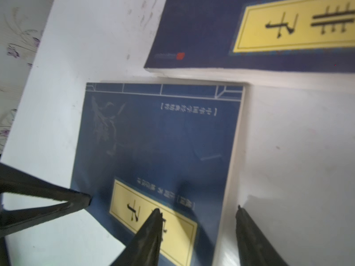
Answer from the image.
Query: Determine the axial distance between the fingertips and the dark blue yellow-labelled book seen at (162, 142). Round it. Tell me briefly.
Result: 4cm from the fingertips.
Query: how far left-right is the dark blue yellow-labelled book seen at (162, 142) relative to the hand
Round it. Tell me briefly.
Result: About 3cm left.
